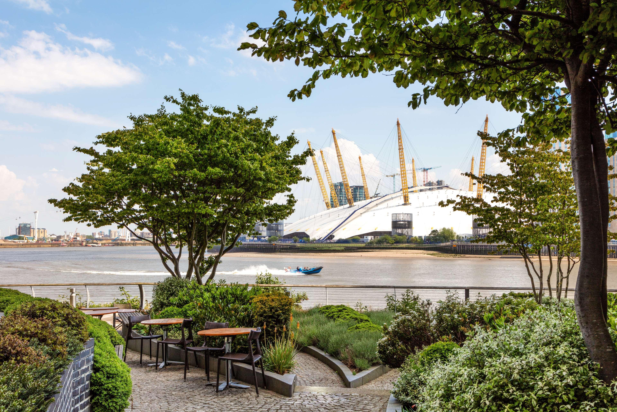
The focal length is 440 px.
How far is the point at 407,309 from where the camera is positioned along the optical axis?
7.88 meters

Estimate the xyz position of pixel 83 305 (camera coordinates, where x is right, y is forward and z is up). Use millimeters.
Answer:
(-7942, 15438, -3508)

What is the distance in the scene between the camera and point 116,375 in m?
5.49

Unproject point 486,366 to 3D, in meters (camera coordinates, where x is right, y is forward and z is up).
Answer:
(1.46, 3.59, -1.31)

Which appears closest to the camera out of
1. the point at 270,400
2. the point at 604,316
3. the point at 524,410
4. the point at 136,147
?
the point at 524,410

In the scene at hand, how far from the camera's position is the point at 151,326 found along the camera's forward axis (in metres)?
9.63

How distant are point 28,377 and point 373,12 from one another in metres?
4.14

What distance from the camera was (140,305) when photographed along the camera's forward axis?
46.3 ft

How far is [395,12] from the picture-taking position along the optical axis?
3.54 m

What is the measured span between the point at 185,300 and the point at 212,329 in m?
3.68

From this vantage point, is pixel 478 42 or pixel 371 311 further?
pixel 371 311

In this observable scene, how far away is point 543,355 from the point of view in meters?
3.41

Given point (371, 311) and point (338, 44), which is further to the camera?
point (371, 311)

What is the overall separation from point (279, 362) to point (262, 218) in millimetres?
9100

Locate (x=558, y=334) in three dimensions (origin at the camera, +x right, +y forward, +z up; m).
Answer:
(2.21, 3.87, -1.13)

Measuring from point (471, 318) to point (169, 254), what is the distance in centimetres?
1119

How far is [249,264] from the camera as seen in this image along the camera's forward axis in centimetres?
7700

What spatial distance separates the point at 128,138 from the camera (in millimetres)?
14297

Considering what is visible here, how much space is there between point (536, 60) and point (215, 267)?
42.0ft

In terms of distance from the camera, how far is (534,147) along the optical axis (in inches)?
415

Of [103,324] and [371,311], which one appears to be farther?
[371,311]

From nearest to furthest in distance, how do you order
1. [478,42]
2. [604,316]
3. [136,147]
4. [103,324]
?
1. [604,316]
2. [478,42]
3. [103,324]
4. [136,147]

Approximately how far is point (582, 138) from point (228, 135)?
11397mm
